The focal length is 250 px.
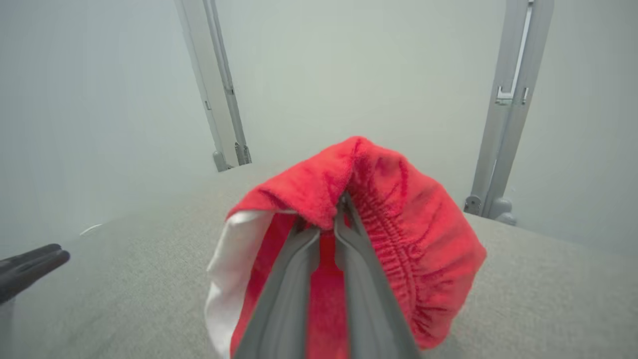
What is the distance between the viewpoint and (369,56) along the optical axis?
662 millimetres

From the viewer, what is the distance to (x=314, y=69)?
786 mm

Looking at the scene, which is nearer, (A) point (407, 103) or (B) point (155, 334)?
(B) point (155, 334)

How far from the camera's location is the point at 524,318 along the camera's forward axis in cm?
20.7

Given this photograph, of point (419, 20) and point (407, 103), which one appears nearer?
point (419, 20)

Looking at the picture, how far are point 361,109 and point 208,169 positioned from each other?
0.732 metres

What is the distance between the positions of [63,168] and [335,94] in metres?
0.865

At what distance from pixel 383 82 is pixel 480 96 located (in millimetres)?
238

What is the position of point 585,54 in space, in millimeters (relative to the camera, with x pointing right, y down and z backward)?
(483, -225, -416)

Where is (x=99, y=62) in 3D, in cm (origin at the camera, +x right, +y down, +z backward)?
(-67.7, -35.9, -72.9)

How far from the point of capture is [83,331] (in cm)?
25.3

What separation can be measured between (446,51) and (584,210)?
1.490 feet

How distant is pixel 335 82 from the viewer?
75.8 centimetres

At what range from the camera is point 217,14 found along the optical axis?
95.1 cm

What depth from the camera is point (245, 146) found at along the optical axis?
47.46 inches

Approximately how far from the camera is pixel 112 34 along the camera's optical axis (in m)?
0.736

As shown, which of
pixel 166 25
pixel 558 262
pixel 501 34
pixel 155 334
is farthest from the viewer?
pixel 166 25

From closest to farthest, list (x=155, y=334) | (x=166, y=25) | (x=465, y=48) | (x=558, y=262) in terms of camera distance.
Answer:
(x=155, y=334) < (x=558, y=262) < (x=465, y=48) < (x=166, y=25)

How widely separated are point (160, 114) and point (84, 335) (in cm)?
84.1

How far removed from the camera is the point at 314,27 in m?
0.727

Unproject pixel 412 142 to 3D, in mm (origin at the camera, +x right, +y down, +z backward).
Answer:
(260, -101, -680)

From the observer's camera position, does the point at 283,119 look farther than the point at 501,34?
Yes

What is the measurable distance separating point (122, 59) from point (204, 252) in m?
0.819
